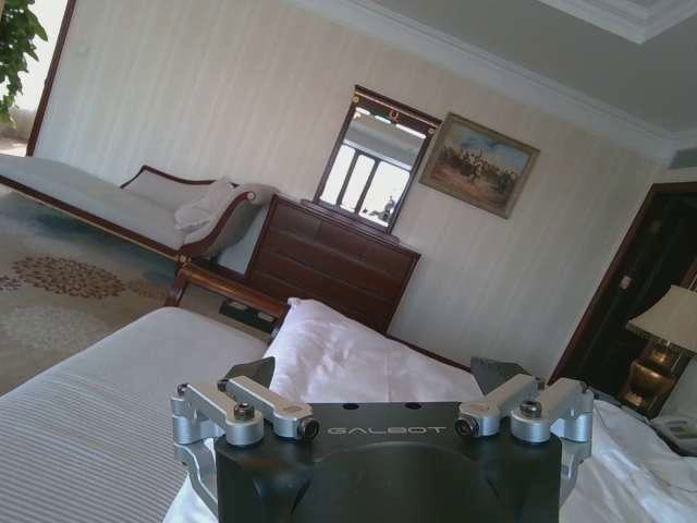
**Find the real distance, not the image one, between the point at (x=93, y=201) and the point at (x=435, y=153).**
Approx. 2.53 meters.

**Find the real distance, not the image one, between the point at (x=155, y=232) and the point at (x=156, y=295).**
Approx. 0.45 meters.

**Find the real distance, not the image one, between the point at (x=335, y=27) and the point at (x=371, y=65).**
Approx. 0.40 meters.

